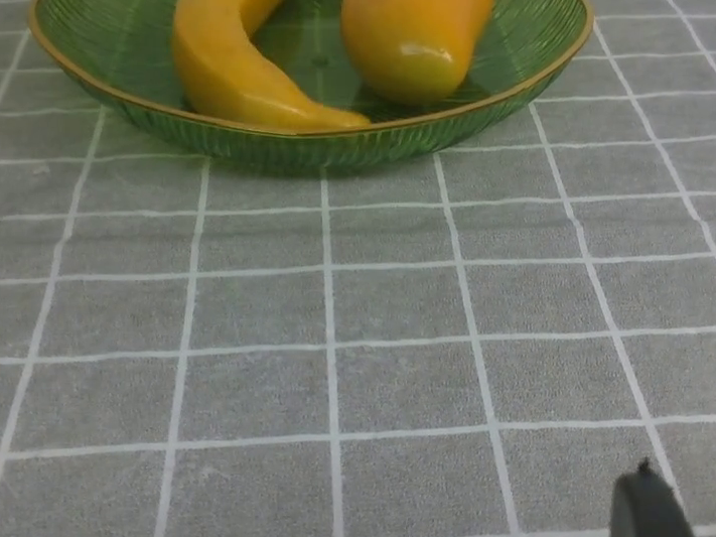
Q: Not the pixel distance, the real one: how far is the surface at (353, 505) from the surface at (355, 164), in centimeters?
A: Approximately 15.4 cm.
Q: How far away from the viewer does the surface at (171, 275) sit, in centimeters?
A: Approximately 32.6 cm.
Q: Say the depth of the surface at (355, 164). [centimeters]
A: Approximately 36.1 cm.
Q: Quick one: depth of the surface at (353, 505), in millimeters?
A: Approximately 249 mm.
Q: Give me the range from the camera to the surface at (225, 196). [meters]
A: Approximately 0.362 m.
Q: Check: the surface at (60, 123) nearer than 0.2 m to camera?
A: No.
